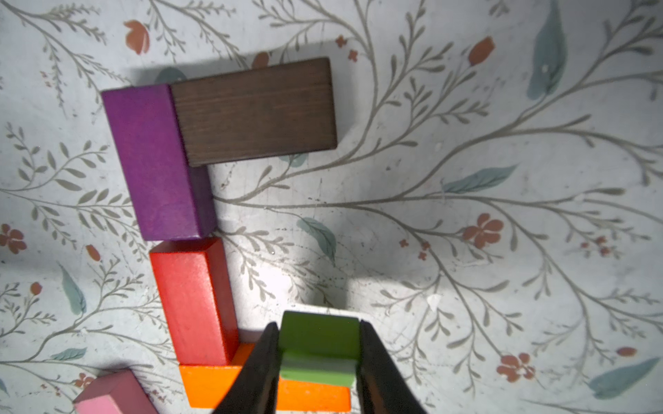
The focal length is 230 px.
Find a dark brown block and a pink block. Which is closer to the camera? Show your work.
Dark brown block: pixel (261, 112), depth ≈ 8.5 cm
Pink block: pixel (114, 394), depth ≈ 13.4 cm
Comparison: 8.5 < 13.4
Closer to the camera: dark brown block
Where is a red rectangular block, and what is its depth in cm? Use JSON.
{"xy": [190, 266], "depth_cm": 10.6}
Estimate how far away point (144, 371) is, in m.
0.144
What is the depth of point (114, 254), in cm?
12.5
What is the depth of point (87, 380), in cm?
15.1
